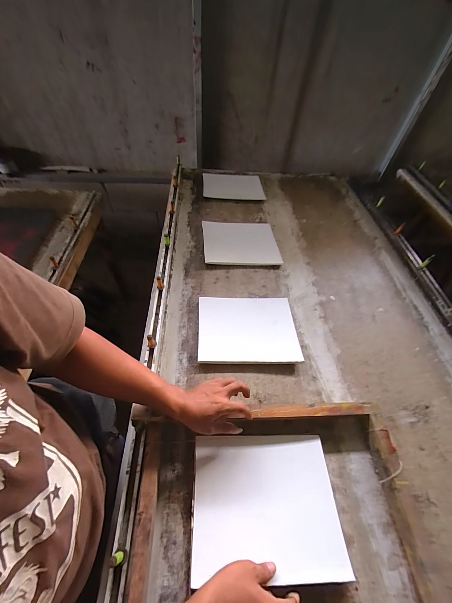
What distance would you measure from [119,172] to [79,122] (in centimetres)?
25.5

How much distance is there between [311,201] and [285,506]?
104.4 centimetres

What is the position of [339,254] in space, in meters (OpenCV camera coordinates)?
(0.409, -0.169, 0.898)

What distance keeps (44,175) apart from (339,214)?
1.451 m

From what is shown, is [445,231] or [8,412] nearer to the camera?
[8,412]

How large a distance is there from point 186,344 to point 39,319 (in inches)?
15.23

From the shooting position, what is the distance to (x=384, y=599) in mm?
413

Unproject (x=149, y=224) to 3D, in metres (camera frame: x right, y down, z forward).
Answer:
(-0.484, -0.486, 1.567)

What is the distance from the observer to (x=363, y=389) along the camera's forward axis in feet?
2.036

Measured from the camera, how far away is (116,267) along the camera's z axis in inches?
60.81

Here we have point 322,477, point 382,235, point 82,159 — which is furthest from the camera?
point 82,159

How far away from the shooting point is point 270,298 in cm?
75.1

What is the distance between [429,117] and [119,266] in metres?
1.901

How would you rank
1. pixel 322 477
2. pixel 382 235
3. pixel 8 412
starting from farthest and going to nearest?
pixel 382 235
pixel 322 477
pixel 8 412

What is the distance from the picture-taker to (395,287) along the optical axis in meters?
0.813

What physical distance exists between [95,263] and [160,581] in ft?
4.883

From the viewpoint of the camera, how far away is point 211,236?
2.981 feet

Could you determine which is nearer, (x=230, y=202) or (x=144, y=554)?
(x=144, y=554)

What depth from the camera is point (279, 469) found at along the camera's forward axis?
513 mm

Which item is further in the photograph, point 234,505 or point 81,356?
point 234,505

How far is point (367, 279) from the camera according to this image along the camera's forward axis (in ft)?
2.725

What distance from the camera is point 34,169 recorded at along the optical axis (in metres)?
1.257

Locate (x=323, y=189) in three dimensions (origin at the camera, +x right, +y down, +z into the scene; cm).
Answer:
(43.6, -50.1, 111.2)
